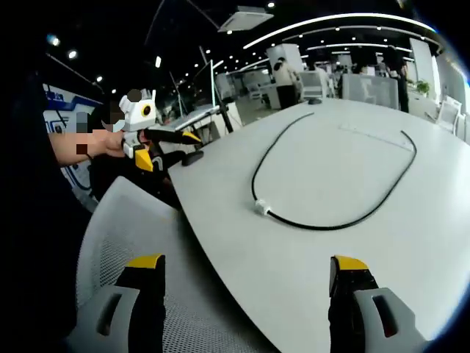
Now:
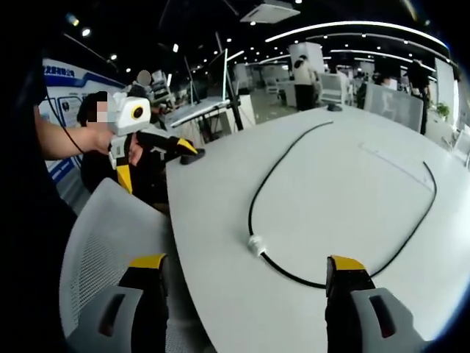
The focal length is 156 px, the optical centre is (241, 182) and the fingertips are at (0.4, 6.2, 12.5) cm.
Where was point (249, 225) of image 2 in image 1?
[253, 194]
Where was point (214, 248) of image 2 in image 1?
[225, 218]
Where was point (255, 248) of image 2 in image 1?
[261, 208]
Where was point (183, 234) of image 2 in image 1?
[195, 215]
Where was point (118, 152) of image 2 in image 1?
[133, 142]
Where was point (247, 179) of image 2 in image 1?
[245, 164]
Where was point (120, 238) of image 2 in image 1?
[137, 227]
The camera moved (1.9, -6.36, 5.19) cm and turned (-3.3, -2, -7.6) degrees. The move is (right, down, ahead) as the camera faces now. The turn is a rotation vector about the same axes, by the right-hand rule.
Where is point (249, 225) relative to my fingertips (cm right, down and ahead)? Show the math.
Match in image 1: (253, 194)
Lens distortion: small
Without the rotation = (253, 194) rotated by (3.3, 2, 7.6) degrees = (257, 187)
Disparity in y = 187 - 225 = -38 px
Pixels from centre = 187 - 182 = 5 px
Depth = (focal length · move down - pixels from centre · move ahead) / disparity = (156 · (-6.36) - 5 · 5.19) / (-38) = (-992.16 - 25.95) / (-38) = -1018.11 / (-38) = 26.8 cm
Right of the camera ≈ 1.3 cm
Down from the camera ≈ 7.6 cm
From the fingertips = (right, down, depth) - fingertips = (1.3, 7.6, 26.8) - (0.4, 6.2, 12.5) = (0.9, 1.4, 14.3) cm
Would the fingertips close on that exact spot? no
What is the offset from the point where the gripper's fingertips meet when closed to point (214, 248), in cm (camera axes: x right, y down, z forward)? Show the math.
Match in image 1: (225, 218)
Lens distortion: too large to triangulate
Depth ≈ 24.3 cm
Right of the camera ≈ -4.7 cm
Down from the camera ≈ 11.2 cm
From the fingertips = (right, down, depth) - fingertips = (-4.7, 11.2, 24.3) - (0.4, 6.2, 12.5) = (-5.1, 5.0, 11.8) cm
Would the fingertips close on that exact spot? no
